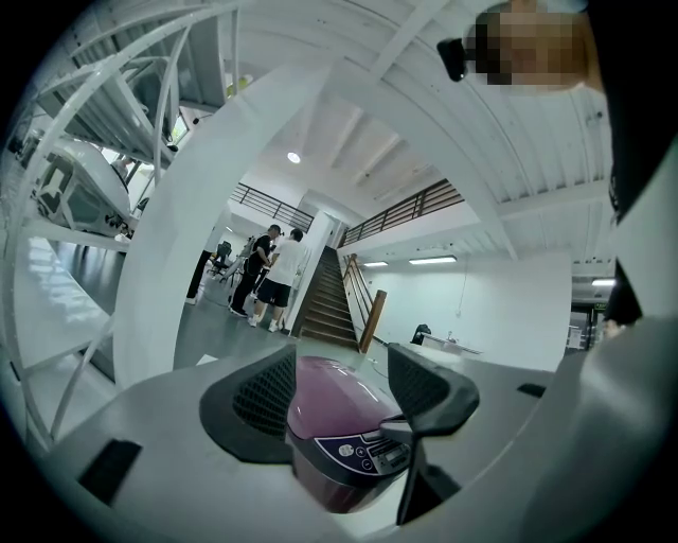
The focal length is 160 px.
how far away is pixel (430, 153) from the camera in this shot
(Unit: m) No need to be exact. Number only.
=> 1.2
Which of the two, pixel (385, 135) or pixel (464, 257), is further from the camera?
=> pixel (385, 135)
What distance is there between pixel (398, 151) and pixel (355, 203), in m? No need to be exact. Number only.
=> 3.1
